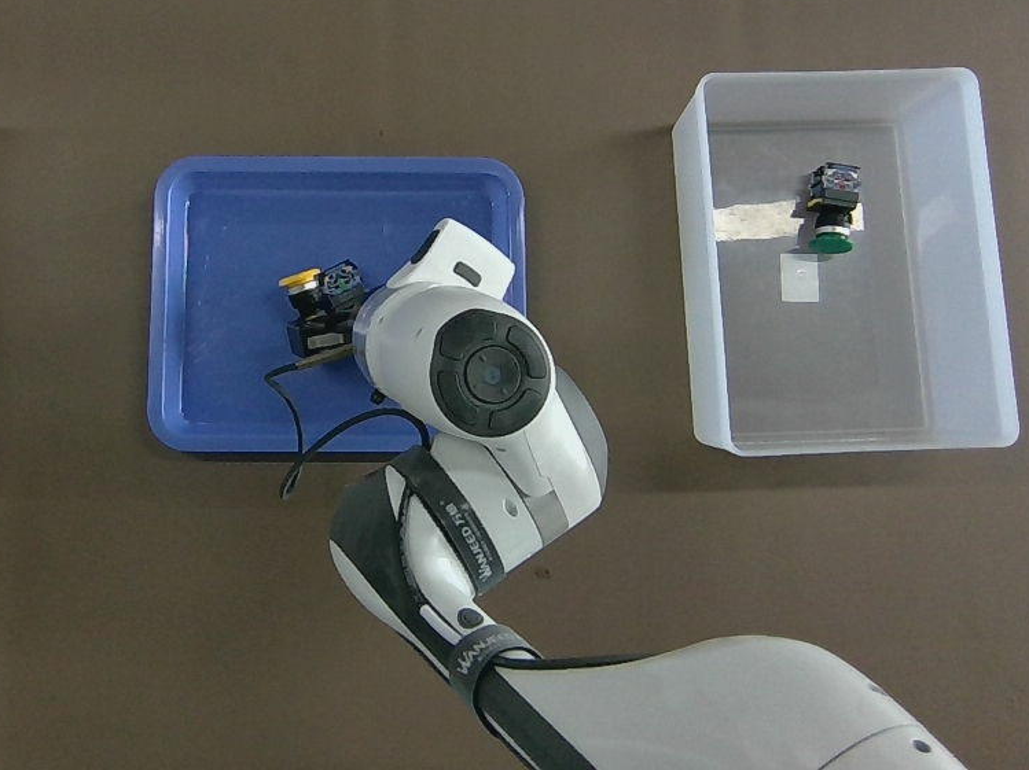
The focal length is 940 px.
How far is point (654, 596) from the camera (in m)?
0.851
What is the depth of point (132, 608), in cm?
84.5
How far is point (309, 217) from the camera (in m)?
0.889
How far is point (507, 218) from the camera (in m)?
0.871
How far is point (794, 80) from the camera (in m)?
0.890
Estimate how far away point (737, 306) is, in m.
0.882
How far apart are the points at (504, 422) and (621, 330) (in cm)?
39.5
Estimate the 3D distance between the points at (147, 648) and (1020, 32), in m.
1.020
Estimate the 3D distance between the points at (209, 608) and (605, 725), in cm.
48.9
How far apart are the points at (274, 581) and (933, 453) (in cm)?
61.3
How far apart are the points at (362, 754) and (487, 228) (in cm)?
48.5
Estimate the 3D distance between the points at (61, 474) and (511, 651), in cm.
51.4
